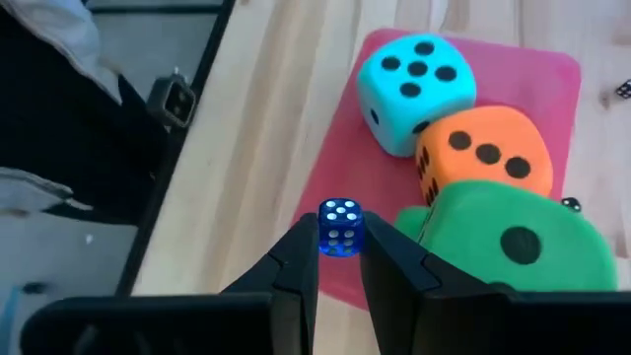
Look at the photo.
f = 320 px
> Suppose the orange die seen at (483, 144) moved straight down the image without any sideways drift. Would it end up in the left half of the frame?
no
> With the camera held level facing south, which way from centre lies the orange die seen at (483, 144), east or west?
west
